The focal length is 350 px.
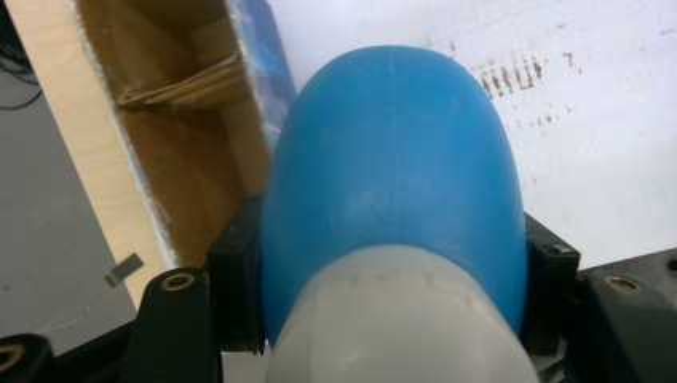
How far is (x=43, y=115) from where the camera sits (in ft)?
3.600

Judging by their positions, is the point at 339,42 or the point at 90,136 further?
the point at 90,136

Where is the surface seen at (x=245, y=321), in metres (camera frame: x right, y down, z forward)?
(-0.021, 0.029, 0.077)

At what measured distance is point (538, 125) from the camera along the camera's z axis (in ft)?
1.250

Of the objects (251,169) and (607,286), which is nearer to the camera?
(607,286)

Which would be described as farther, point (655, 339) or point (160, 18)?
point (160, 18)

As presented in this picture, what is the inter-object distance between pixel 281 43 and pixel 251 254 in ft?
1.149

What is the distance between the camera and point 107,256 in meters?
1.160

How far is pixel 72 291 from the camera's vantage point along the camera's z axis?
1195mm

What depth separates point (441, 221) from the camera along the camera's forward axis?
0.072m

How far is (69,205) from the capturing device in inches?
44.85

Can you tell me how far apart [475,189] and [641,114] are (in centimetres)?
42.8

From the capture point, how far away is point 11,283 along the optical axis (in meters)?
1.206

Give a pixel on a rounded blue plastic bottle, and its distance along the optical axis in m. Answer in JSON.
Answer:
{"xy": [391, 184], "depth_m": 0.072}

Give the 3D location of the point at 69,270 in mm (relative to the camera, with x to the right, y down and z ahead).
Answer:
(-926, 270, 1181)

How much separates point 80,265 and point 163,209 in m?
1.206

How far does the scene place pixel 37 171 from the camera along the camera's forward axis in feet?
3.708

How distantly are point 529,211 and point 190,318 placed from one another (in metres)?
0.419
